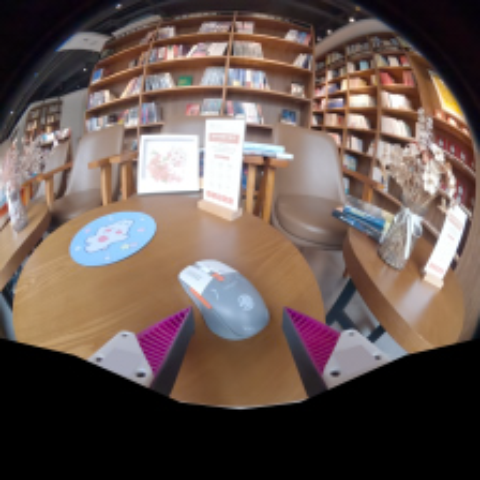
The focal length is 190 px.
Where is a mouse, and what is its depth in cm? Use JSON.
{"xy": [228, 303], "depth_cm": 18.5}
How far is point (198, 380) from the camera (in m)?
0.136
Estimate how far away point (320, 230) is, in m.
0.646
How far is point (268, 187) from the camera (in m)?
0.743
